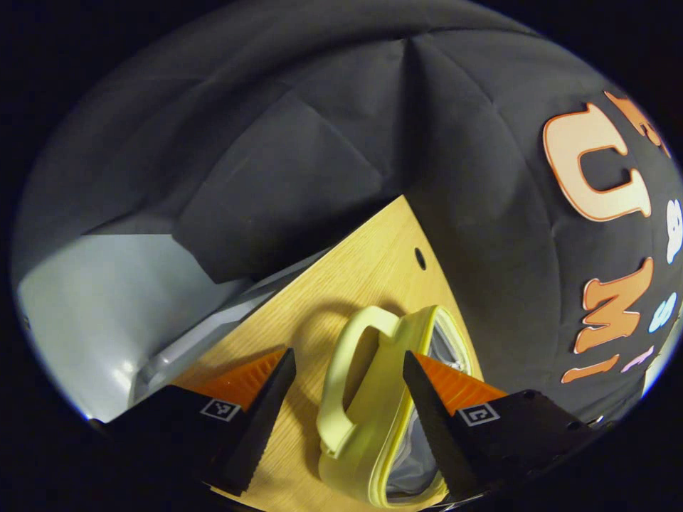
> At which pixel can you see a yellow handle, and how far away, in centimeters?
[343, 370], 13.9 cm
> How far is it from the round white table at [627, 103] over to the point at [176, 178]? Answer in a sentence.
I don't see the round white table anywhere in the frame.
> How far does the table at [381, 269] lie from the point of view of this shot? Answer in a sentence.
It's roughly 33.4 cm from the lens.
